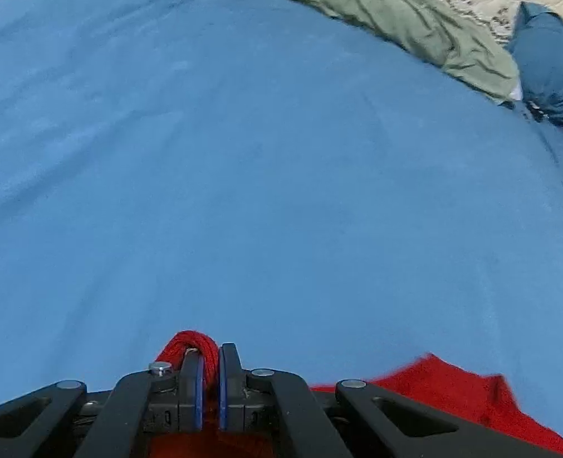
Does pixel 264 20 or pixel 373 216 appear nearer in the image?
pixel 373 216

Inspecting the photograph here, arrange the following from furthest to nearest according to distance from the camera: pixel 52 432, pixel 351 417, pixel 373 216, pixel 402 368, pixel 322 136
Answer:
pixel 322 136 > pixel 373 216 > pixel 402 368 > pixel 351 417 > pixel 52 432

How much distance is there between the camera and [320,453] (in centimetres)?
6.5

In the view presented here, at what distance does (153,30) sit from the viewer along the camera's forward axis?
0.44 m

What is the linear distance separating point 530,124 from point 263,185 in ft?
2.85

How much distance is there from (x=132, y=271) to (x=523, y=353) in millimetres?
330

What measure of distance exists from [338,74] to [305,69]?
0.192 ft

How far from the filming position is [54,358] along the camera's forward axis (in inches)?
6.63

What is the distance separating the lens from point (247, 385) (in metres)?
0.11

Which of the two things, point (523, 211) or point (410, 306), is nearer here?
point (410, 306)

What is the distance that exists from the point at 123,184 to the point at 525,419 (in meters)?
0.34

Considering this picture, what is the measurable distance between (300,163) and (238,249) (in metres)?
0.12

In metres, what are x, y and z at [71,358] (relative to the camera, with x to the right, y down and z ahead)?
(-0.101, 0.063, 0.173)

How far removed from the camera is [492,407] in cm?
25.0

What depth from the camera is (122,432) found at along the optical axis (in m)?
0.07

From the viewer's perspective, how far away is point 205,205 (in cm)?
27.7

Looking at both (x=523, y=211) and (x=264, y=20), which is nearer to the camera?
(x=523, y=211)

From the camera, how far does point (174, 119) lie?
329 millimetres

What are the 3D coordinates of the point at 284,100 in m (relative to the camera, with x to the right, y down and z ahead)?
(0.006, -0.138, 0.427)

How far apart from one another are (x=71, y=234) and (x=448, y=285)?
28.9 cm

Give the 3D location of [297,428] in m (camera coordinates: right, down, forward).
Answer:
(0.004, 0.039, 0.074)

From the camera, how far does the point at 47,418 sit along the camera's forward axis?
0.07m

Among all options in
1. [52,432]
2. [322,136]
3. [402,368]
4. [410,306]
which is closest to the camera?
[52,432]
